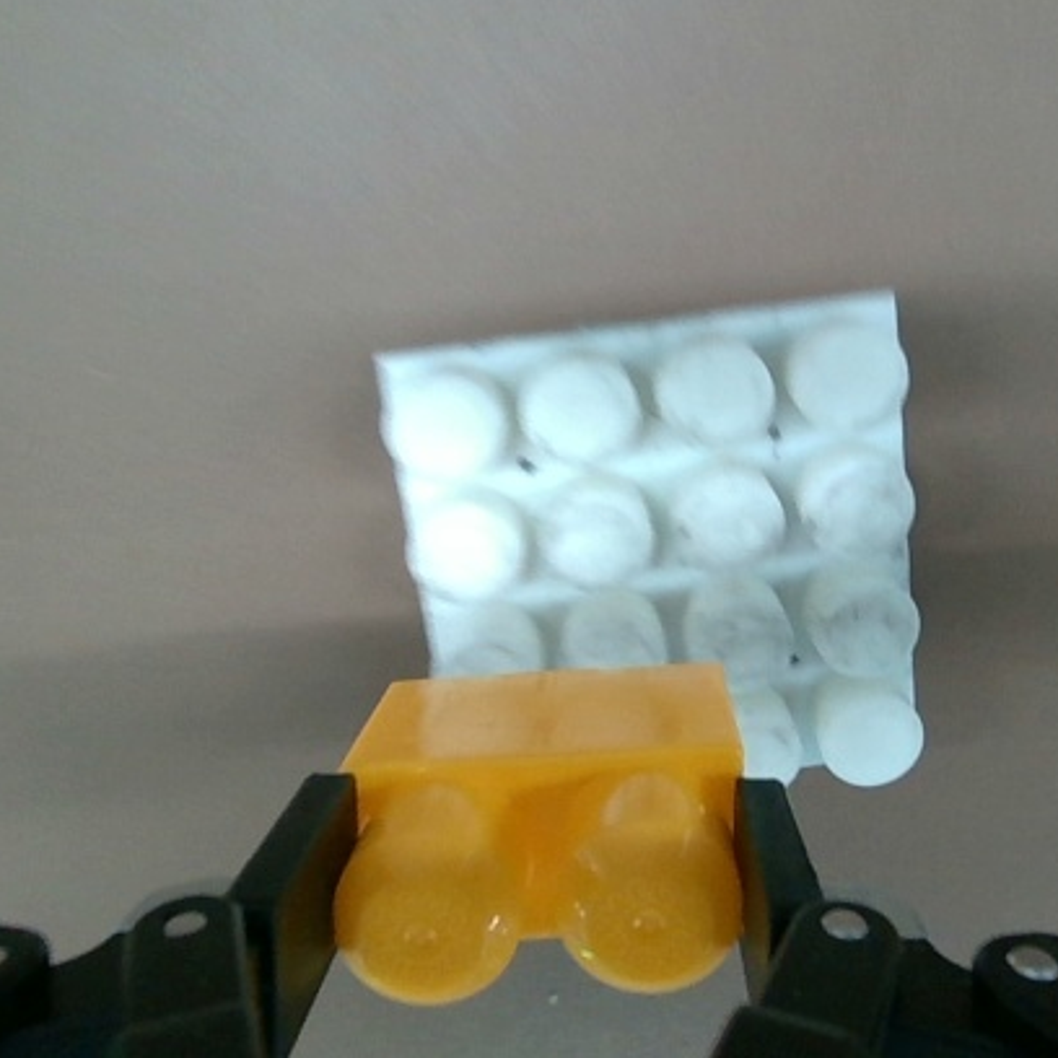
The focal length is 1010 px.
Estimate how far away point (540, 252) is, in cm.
24.9
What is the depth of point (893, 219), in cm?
24.8
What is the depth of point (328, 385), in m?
0.256
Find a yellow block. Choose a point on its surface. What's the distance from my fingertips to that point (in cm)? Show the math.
Where the fingertips would meet: pixel (544, 826), depth: about 16.4 cm
Yellow block: pixel (532, 805), depth: about 15.5 cm
Ahead = object depth - fingertip depth = 15.5 - 16.4 = -0.9 cm
Right of the fingertips: about -0.1 cm
Down from the fingertips: about -0.7 cm
Distance = sqrt(ahead^2 + right^2 + down^2) = sqrt((-0.9)^2 + (-0.1)^2 + (-0.7)^2) = 1.1 cm
